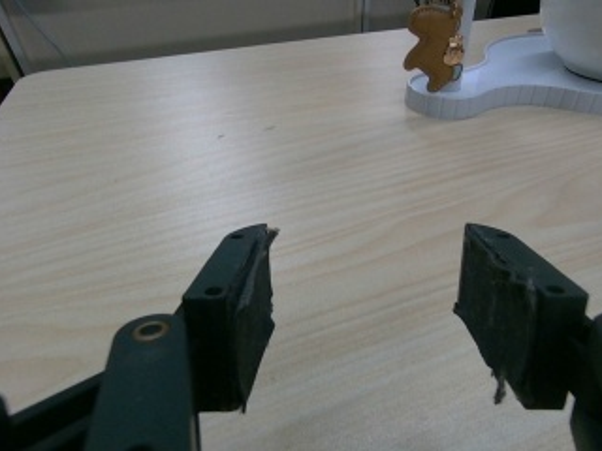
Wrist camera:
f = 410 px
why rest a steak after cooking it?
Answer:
So the juices stay in the meat.
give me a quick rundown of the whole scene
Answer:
Two dark gripper fingers are in the foreground over a light wood-grain tabletop that is mostly clear. Toward the back right there's a pale, curvy-edged tray with a white rounded object on it and a brown figure-shaped charm hanging beside it. A grey panel runs behind the table.
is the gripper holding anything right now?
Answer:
No, it's empty.
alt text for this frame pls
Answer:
A black two-finger gripper is held open over a pale wood-grain table.
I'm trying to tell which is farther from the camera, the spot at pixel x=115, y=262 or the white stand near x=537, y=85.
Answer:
The white stand near x=537, y=85
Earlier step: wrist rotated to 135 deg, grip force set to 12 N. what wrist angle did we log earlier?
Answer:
135 deg
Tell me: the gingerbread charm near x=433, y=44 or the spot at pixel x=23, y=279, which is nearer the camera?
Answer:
The spot at pixel x=23, y=279
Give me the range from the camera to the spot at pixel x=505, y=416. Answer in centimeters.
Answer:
12.1 cm
